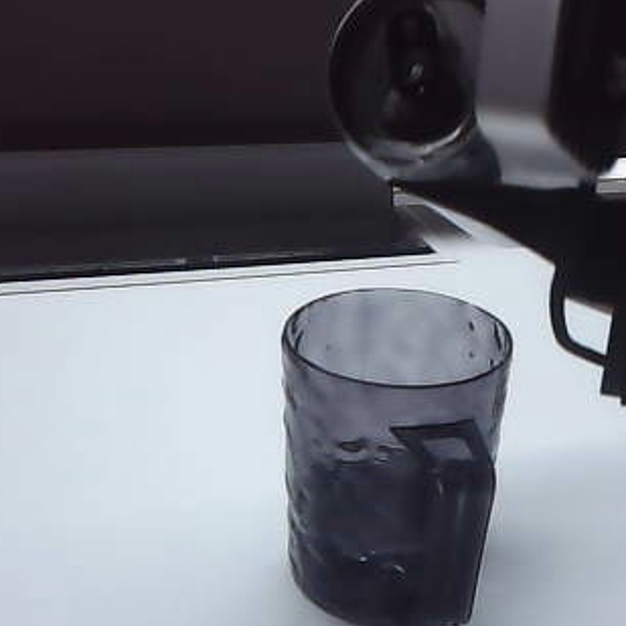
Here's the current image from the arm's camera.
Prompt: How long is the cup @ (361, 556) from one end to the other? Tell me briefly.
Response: Around 0.118 m, longest side.

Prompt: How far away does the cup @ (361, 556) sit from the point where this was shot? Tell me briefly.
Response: Roughly 0.306 m from the viewpoint.

